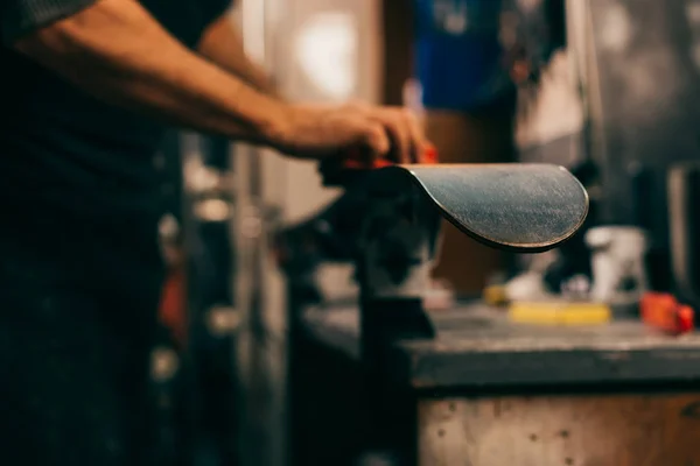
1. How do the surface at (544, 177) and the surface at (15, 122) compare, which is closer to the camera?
surface at (544, 177)
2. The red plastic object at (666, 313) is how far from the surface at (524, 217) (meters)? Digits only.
0.53
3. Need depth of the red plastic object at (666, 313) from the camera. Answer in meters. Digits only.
1.58
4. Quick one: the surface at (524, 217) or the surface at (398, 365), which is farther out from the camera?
surface at (398, 365)
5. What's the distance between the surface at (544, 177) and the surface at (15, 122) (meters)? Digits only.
0.85
